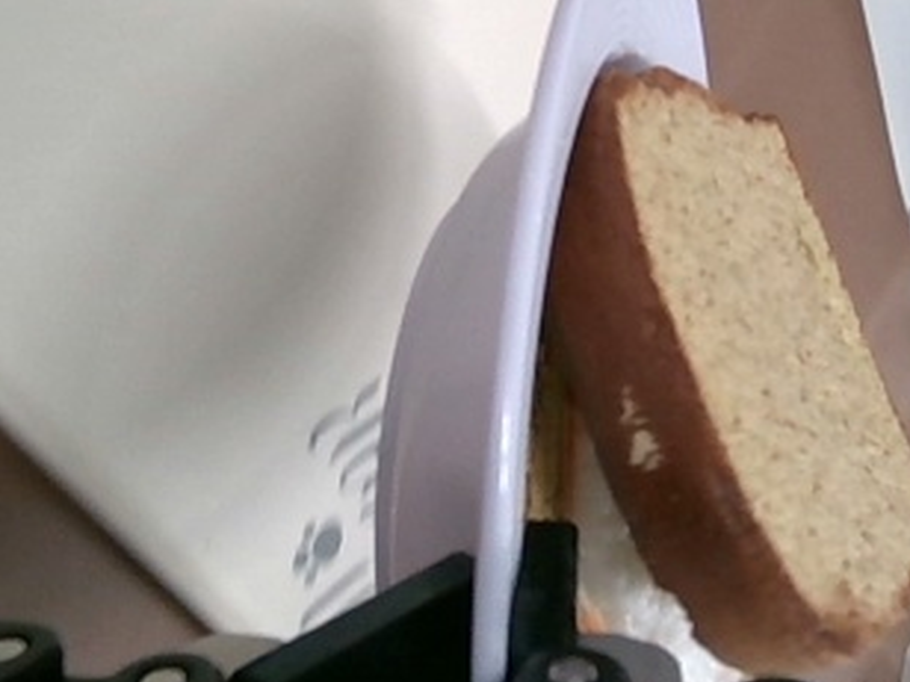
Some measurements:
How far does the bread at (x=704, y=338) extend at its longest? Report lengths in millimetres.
93 millimetres
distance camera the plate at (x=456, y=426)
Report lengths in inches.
6.1 inches
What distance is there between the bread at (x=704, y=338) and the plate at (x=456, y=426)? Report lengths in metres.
0.040 metres
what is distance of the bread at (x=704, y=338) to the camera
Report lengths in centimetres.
17.0 centimetres
